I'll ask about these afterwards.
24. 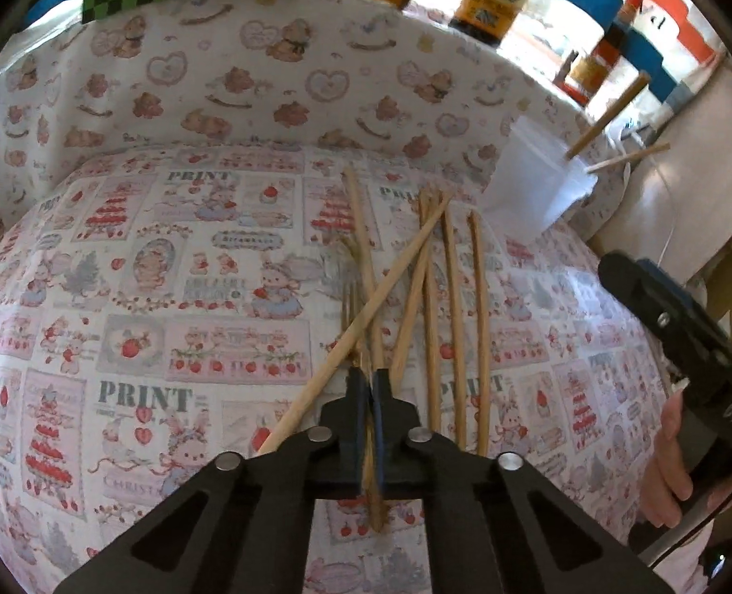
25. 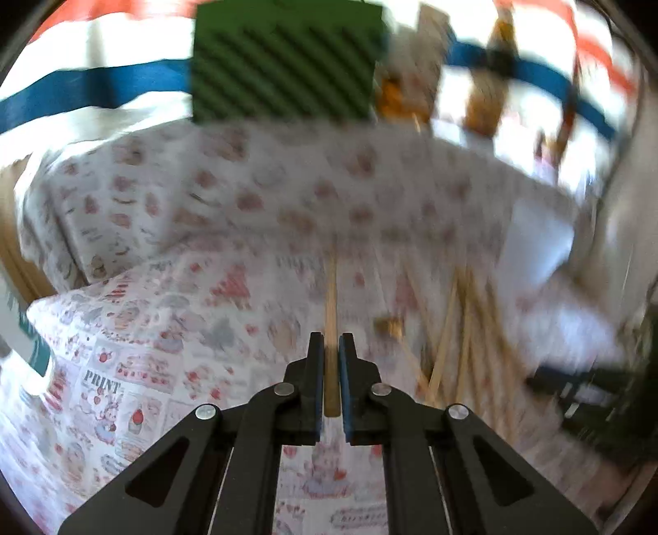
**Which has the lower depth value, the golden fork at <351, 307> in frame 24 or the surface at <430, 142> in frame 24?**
The golden fork at <351, 307> in frame 24, I think.

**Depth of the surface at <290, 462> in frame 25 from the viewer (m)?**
Estimated at 0.128 meters.

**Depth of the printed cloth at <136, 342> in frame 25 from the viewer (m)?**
About 0.175 meters.

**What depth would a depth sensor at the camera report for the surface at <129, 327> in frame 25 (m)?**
Somewhere near 0.188 meters.

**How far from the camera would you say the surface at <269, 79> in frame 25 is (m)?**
Its depth is about 0.165 meters.

